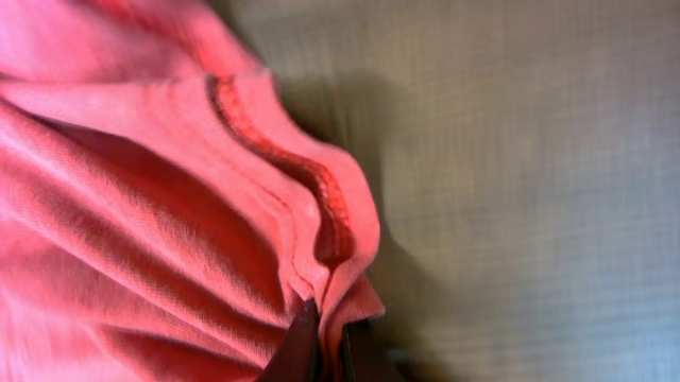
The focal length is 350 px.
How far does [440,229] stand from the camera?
91 millimetres

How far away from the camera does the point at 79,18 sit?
106 millimetres

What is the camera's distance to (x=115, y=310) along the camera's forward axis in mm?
116

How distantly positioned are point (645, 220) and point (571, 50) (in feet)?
0.142

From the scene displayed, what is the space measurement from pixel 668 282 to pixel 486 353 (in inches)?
1.76

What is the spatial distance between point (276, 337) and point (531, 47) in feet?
0.343

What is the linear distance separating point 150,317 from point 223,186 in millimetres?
53

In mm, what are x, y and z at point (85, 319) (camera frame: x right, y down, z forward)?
(-87, 45, 118)

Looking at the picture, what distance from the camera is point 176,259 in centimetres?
10.7

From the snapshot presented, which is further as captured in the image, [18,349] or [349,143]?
[18,349]

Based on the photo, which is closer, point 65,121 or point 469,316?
point 469,316

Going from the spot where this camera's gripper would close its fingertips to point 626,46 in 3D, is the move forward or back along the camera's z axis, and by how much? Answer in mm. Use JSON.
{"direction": "back", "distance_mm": 17}

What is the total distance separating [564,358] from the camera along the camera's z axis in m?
0.086

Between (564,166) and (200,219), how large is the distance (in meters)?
0.101

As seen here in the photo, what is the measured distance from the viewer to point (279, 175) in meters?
0.096

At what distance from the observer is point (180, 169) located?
0.106 m

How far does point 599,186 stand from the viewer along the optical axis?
3.19 inches

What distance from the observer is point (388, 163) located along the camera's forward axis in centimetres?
9.2

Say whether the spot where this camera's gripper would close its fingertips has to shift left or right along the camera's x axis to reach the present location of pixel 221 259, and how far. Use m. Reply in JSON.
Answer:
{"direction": "left", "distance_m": 0.034}

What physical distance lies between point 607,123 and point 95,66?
0.144 metres

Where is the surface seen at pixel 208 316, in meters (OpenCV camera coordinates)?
(-0.040, 0.039, 0.107)

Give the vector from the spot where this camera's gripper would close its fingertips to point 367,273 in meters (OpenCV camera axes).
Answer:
(0.009, -0.012, 0.001)

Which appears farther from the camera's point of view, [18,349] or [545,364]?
[18,349]

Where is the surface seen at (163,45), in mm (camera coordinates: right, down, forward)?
(-52, -43, 102)

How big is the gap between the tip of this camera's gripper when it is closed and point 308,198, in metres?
0.033
